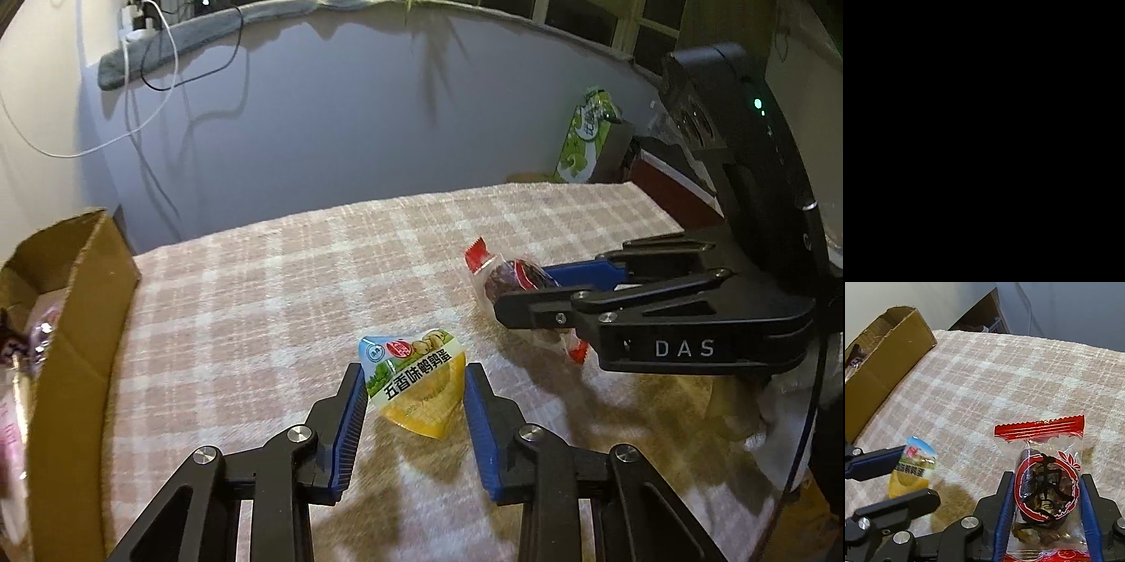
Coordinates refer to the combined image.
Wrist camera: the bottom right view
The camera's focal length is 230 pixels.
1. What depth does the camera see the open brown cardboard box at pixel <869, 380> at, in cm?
26.7 centimeters
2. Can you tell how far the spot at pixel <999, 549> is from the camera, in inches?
2.9 inches
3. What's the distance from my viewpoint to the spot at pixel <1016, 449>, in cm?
12.3 centimeters
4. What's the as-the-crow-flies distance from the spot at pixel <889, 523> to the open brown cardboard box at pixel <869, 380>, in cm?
21.3 centimeters
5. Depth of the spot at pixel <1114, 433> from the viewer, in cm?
14.0 centimeters
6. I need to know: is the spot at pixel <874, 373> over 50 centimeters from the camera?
No
